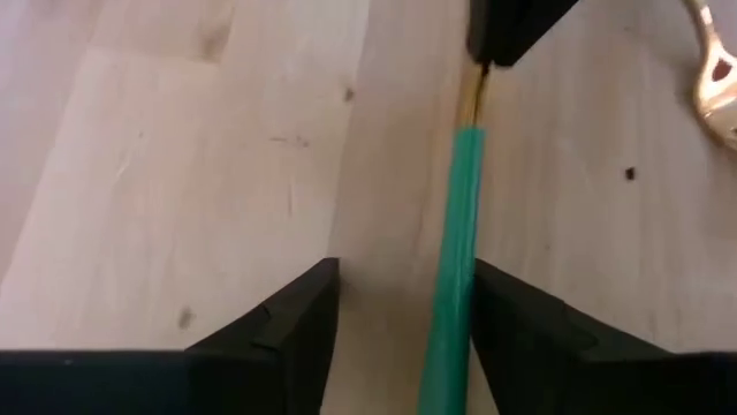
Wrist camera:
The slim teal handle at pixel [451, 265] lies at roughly 0.104 m from the camera.
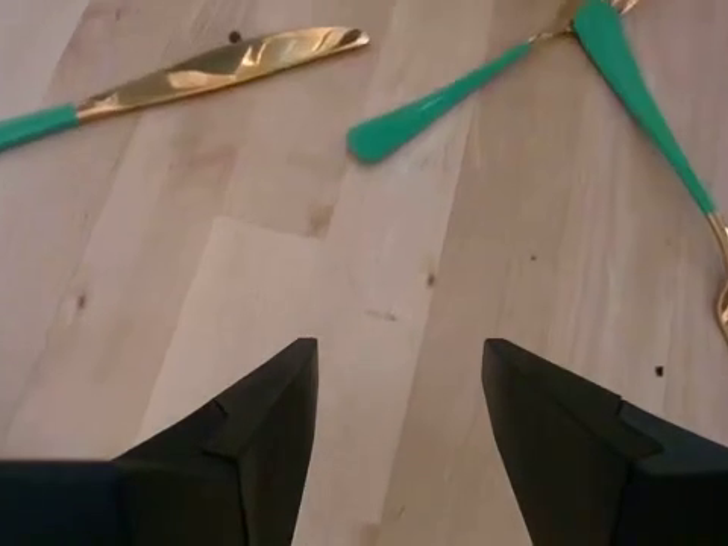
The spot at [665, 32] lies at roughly 0.235 m from the camera.
